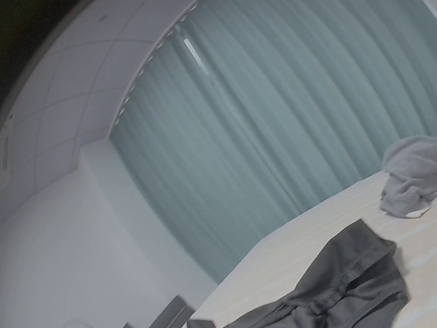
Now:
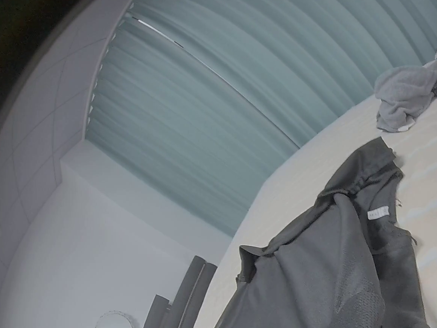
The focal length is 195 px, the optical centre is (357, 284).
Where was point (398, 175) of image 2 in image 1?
[401, 297]
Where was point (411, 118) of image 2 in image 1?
[424, 201]
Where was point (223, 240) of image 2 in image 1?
[208, 287]
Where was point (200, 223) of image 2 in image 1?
[190, 263]
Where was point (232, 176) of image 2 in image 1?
[230, 226]
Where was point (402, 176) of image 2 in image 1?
[406, 298]
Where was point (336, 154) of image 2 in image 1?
[328, 232]
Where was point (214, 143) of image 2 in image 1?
[220, 189]
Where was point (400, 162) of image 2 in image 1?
[406, 268]
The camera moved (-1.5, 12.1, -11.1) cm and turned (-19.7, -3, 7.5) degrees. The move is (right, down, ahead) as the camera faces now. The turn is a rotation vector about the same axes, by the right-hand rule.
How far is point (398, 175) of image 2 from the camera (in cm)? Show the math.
Same point in image 1: (401, 297)
Lens distortion: too large to triangulate
Estimated depth ≈ 29.6 cm
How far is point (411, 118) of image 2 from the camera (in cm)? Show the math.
Same point in image 1: (424, 201)
Lens distortion: too large to triangulate
Estimated depth ≈ 36.5 cm
